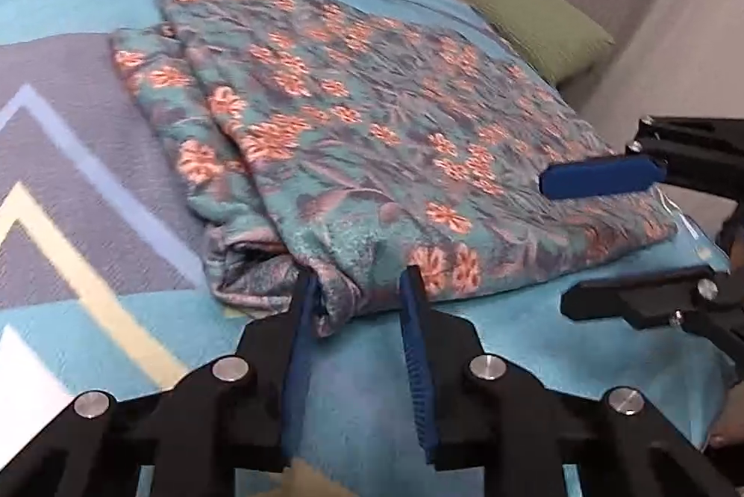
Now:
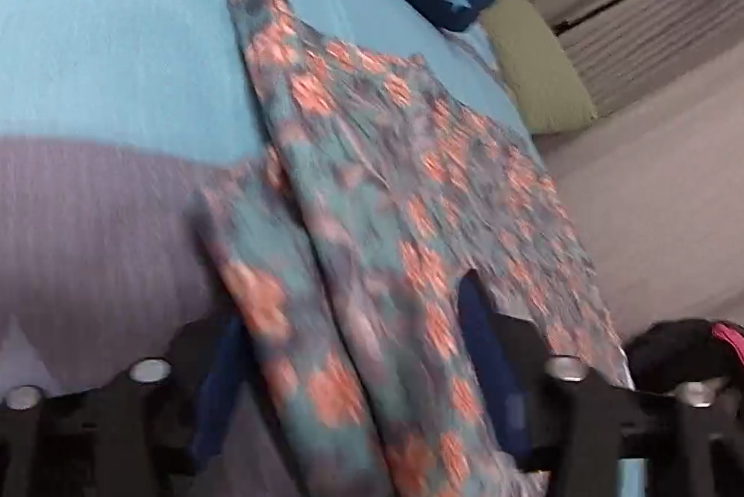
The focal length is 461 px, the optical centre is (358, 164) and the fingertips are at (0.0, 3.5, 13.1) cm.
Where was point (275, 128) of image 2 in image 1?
[164, 11]
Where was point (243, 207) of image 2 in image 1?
[132, 33]
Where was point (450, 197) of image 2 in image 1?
[339, 50]
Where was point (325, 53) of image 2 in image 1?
out of view
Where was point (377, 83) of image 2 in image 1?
[265, 2]
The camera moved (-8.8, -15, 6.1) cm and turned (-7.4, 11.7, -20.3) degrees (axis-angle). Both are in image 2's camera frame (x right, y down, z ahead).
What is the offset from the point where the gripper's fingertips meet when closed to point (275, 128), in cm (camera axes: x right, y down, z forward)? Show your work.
Same point in image 1: (164, 11)
Lens distortion: too large to triangulate
Depth ≈ 14.5 cm
Right of the camera = (x - centre x) * depth / focal length = (275 - 358) * 14.5 / 461 = -2.6 cm
Down from the camera = (y - centre y) * depth / focal length = (128 - 164) * 14.5 / 461 = -1.1 cm
Offset = (right, down, depth) - fingertips = (-2.6, -1.1, 14.5) - (0.0, 3.5, 13.1) = (-2.6, -4.6, 1.4) cm
Between the fingers? no
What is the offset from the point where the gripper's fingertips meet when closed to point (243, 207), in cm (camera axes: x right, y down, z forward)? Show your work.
Same point in image 1: (132, 33)
Lens distortion: too large to triangulate
Depth ≈ 12.5 cm
Right of the camera = (x - centre x) * depth / focal length = (243 - 358) * 12.5 / 461 = -3.1 cm
Down from the camera = (y - centre y) * depth / focal length = (207 - 164) * 12.5 / 461 = 1.2 cm
Offset = (right, down, depth) - fingertips = (-3.1, 1.2, 12.5) - (0.0, 3.5, 13.1) = (-3.1, -2.3, -0.6) cm
Between the fingers? no
